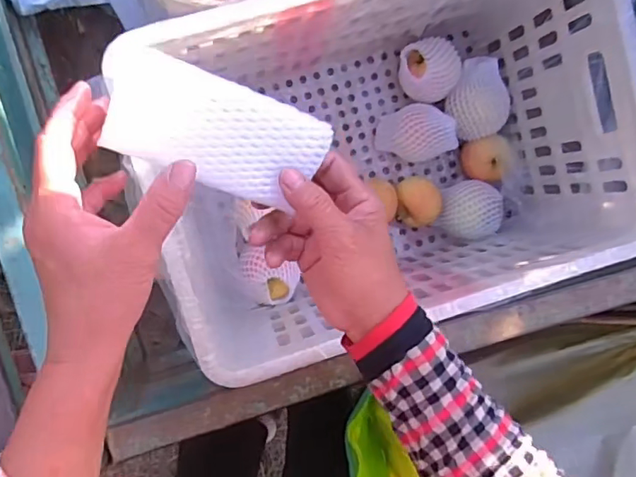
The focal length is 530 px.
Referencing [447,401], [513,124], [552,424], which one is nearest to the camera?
[447,401]

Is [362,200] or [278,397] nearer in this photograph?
[362,200]

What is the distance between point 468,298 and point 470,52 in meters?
0.46

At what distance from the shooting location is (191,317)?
1.682 feet

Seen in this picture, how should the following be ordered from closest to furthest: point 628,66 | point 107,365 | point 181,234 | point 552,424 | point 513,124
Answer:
point 107,365 → point 181,234 → point 628,66 → point 513,124 → point 552,424

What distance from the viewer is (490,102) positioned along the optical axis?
791mm

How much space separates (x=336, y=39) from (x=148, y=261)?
49.5cm

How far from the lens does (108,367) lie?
0.984ft

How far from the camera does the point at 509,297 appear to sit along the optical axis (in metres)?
0.57

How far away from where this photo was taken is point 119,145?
1.007 feet

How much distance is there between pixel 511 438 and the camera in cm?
35.4

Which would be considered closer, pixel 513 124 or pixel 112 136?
pixel 112 136

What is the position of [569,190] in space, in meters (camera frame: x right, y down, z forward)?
(0.342, -0.065, 0.736)

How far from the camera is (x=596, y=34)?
0.61 m

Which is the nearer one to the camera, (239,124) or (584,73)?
(239,124)

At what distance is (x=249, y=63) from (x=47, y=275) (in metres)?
0.47

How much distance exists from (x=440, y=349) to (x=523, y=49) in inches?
21.56

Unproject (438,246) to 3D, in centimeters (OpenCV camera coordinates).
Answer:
(19.1, 1.3, 85.4)

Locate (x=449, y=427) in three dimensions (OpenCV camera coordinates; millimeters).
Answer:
(87, 126, 351)

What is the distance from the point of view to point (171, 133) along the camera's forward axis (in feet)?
1.04

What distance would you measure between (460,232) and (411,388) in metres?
0.48

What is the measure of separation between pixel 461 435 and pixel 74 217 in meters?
0.27

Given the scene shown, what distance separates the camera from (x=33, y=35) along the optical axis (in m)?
0.74
